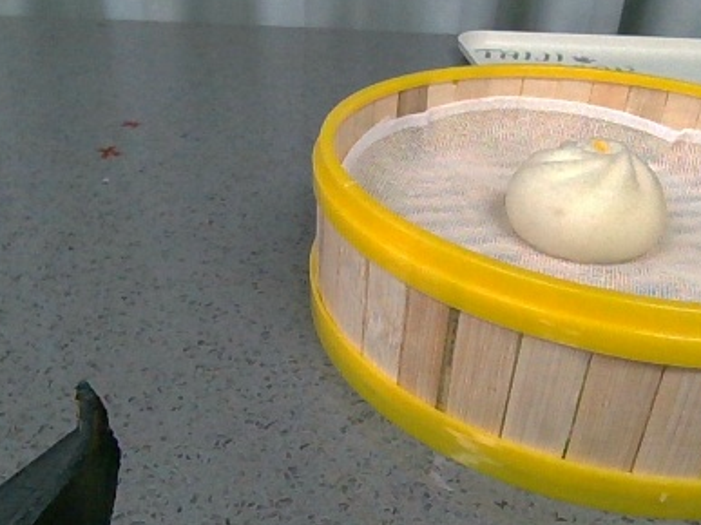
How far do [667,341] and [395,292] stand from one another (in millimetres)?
72

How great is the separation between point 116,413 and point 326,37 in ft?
1.737

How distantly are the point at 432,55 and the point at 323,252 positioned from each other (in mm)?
448

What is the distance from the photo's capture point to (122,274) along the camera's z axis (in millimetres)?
296

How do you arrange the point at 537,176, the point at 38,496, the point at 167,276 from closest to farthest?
the point at 38,496 < the point at 537,176 < the point at 167,276

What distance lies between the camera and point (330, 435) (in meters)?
0.221

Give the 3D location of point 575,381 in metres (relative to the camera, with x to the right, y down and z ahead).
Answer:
(0.057, 0.030, 0.182)

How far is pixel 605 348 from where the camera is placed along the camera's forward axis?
17.4cm

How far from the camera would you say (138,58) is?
0.591m

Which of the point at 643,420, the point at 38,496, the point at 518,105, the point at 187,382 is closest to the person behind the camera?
the point at 38,496

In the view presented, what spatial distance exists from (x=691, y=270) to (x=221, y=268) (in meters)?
0.182

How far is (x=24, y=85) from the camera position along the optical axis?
51.2 cm

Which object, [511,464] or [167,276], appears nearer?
[511,464]

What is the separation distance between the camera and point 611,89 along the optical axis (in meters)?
0.351

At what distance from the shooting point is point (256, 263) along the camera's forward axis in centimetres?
30.9

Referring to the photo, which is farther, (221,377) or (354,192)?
(221,377)

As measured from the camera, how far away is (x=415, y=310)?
0.202 metres

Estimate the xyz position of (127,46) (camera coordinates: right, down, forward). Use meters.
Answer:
(-0.191, -0.185, 0.624)

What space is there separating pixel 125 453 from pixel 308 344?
0.250 ft

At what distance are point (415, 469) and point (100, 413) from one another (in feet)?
0.434

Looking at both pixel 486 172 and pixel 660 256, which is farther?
pixel 486 172

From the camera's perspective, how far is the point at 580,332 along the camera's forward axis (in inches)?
6.86

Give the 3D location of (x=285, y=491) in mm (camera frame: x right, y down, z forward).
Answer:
(-18, 64, 200)
